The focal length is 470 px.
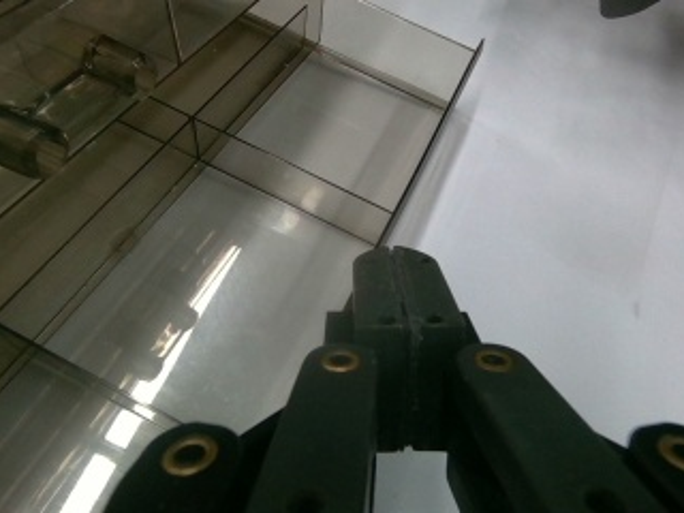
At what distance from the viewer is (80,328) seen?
0.119 meters

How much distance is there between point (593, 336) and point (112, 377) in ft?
0.446

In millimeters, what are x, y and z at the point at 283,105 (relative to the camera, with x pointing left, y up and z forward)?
(22, 56, 172)

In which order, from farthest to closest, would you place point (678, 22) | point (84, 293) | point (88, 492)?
point (678, 22) → point (84, 293) → point (88, 492)

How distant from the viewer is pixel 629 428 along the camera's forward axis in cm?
12.7

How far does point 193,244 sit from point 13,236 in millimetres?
48

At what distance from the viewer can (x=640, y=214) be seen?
17.1 cm

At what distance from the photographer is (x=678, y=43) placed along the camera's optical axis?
9.53 inches

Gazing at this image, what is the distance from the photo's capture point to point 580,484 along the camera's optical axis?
0.043 meters

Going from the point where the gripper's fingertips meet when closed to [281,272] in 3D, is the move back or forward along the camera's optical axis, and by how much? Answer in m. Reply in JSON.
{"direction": "forward", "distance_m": 0.023}

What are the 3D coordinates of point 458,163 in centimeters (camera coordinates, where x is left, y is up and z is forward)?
(-4.3, 3.4, 17.1)

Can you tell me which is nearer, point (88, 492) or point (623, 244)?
point (88, 492)

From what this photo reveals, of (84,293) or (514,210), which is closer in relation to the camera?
(84,293)

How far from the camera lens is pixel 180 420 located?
111 mm

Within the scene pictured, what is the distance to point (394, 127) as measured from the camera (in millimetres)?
176

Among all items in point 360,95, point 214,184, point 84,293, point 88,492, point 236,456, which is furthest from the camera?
point 360,95

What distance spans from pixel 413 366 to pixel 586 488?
0.087 feet

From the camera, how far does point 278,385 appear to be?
0.119 metres

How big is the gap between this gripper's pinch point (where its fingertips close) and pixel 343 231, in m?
0.038

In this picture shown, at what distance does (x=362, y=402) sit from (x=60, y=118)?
0.076 m

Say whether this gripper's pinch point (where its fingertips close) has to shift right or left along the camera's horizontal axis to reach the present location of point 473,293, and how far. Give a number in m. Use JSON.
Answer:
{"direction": "right", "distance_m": 0.030}

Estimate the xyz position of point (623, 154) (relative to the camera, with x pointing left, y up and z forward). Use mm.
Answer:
(-115, 42, 188)

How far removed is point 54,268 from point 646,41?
0.286m

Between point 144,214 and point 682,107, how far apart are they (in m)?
0.236

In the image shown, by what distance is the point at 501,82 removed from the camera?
201 millimetres

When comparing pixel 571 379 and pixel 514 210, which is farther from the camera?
pixel 514 210

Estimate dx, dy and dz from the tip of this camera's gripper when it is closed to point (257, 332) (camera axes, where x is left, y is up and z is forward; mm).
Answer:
(33, -13, 12)
